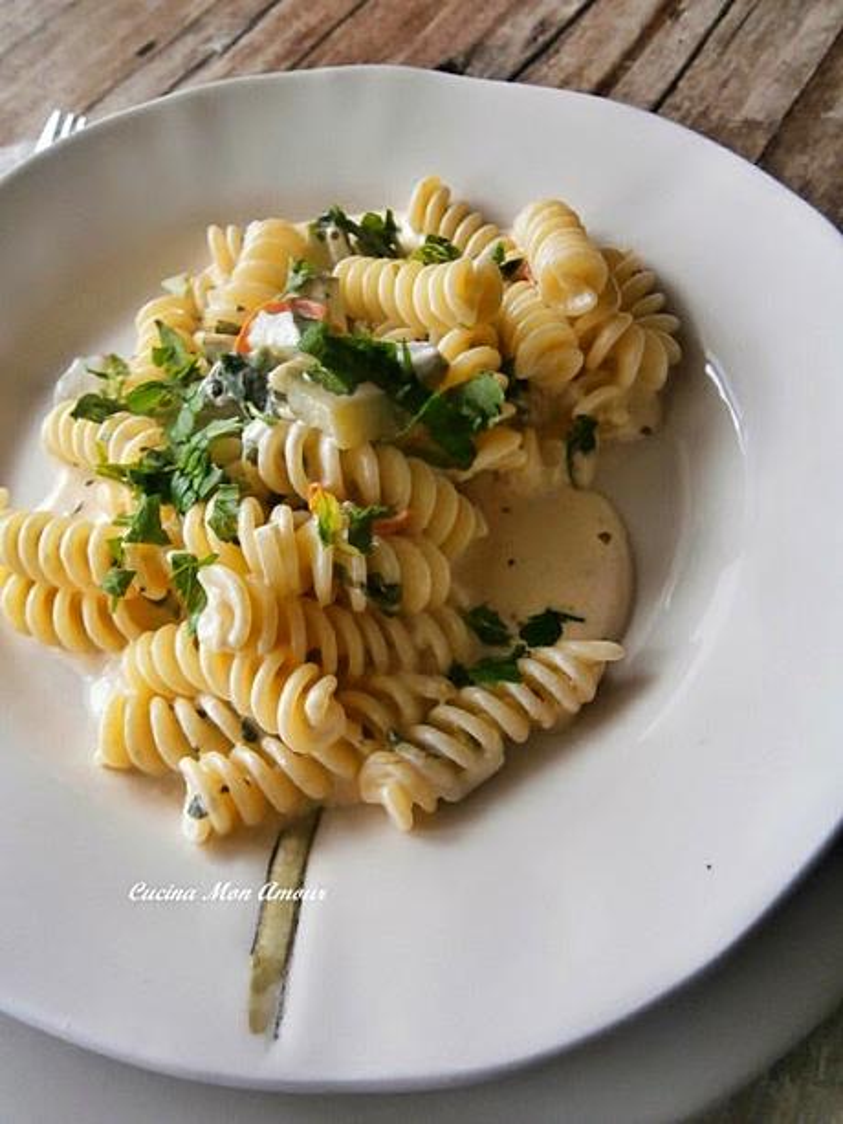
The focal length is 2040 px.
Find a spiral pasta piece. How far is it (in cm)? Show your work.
Pixel: (325, 628)
Endpoints: (204, 609), (471, 653)
Apparent span = sqrt((471 - 204)^2 + (653 - 609)^2) = 271 px
Physical span ≈ 4.7 cm
Depth = focal length * physical span / apparent span = 2040 * 4.7 / 271 = 35.4 cm
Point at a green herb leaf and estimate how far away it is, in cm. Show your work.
Pixel: (460, 417)
Endpoints: (437, 444), (495, 378)
Apparent span = sqrt((495 - 437)^2 + (444 - 378)^2) = 88 px
Physical span ≈ 1.6 cm
Depth = focal length * physical span / apparent span = 2040 * 1.6 / 88 = 37.1 cm
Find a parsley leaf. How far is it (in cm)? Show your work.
Pixel: (198, 464)
Endpoints: (176, 510), (222, 418)
Apparent span = sqrt((222 - 176)^2 + (510 - 418)^2) = 103 px
Physical span ≈ 1.8 cm
Depth = focal length * physical span / apparent span = 2040 * 1.8 / 103 = 35.7 cm
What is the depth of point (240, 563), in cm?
35.0
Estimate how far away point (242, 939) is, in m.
0.33
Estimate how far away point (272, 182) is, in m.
0.44
